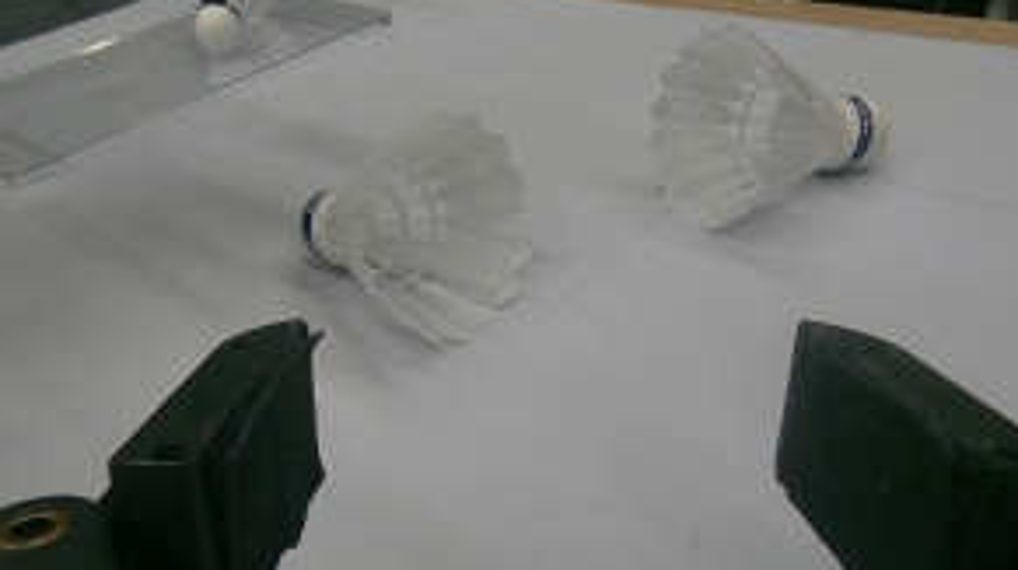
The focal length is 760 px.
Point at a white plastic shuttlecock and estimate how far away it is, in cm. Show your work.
Location: (753, 131)
Edges: (710, 224), (795, 71)
Size in pixels = sqrt((795 - 710)^2 + (224 - 71)^2) = 175 px
True size: about 5.3 cm
Distance = focal length * true size / size in pixels = 760 * 5.3 / 175 = 23.0 cm
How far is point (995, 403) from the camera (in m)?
0.18
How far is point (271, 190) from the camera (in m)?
0.31
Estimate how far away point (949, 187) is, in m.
0.26
